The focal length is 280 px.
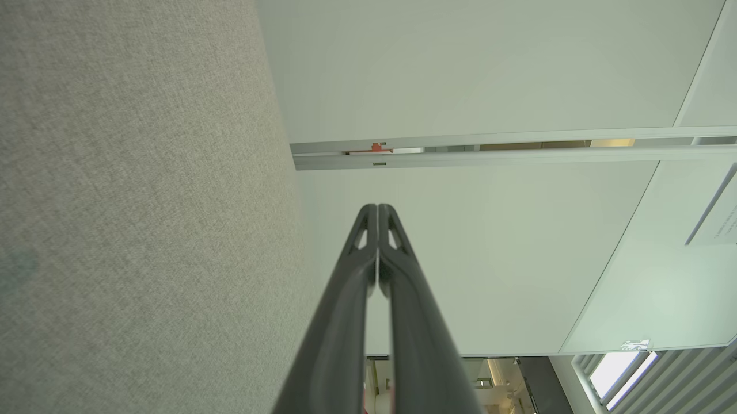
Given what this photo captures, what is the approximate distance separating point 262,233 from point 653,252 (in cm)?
132.4

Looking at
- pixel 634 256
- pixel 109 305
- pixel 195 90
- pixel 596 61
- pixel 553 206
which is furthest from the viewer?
pixel 634 256

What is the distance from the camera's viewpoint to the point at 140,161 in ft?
0.52

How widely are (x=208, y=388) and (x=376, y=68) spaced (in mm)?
637

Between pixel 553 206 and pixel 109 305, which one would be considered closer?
pixel 109 305

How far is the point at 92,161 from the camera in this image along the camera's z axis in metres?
0.13

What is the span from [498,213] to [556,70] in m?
0.40

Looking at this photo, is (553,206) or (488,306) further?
(488,306)

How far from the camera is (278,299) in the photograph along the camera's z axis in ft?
1.10

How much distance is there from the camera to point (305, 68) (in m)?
0.65

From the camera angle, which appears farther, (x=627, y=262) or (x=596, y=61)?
(x=627, y=262)

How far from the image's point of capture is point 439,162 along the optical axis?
75.9cm

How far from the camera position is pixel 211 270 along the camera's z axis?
0.713ft

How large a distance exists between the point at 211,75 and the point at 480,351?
4.579 ft

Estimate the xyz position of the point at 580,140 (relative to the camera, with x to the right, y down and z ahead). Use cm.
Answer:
(54.9, -14.7, 72.6)

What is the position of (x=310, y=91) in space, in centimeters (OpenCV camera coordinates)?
(-14.7, -25.4, 67.8)

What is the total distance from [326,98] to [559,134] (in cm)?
59.6

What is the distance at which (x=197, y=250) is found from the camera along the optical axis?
0.667 feet

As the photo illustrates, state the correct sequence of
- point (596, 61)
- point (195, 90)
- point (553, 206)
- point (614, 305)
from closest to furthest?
point (195, 90) < point (596, 61) < point (553, 206) < point (614, 305)

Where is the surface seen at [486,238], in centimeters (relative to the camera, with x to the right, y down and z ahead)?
(36.8, 13.4, 88.9)

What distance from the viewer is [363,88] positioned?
26.30 inches

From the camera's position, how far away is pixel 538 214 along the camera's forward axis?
2.740 ft

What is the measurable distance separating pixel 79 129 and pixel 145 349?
128mm
